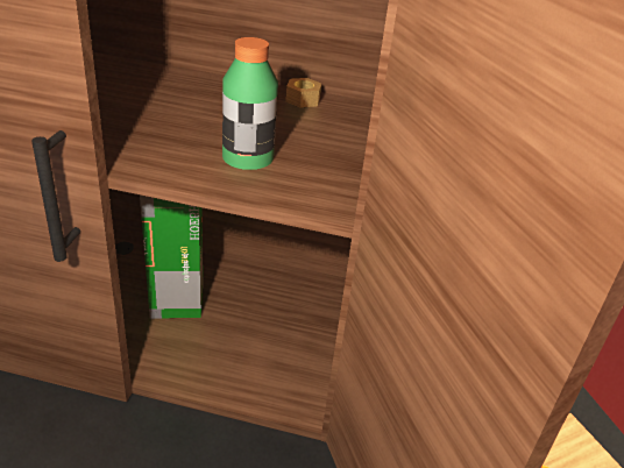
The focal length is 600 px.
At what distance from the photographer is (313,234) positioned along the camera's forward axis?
34.32 inches

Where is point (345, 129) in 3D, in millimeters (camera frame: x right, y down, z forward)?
(37, -117, 663)

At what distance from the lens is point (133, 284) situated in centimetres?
85.4

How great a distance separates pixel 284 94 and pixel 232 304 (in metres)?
0.301

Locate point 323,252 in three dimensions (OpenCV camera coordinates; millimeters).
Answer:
(16, 26, 886)

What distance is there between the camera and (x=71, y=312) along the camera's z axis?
641 mm

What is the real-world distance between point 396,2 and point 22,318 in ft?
1.708

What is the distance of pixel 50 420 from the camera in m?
0.688

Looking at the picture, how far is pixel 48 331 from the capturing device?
2.191 feet

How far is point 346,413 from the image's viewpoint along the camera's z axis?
61.4 cm

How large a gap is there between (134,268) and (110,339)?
24.1 cm

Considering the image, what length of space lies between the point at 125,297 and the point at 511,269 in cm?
62.7

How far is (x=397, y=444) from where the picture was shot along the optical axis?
504 mm

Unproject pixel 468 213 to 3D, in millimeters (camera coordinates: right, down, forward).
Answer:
(94, -12, 357)

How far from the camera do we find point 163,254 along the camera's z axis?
0.743m

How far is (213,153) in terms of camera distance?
0.596 m
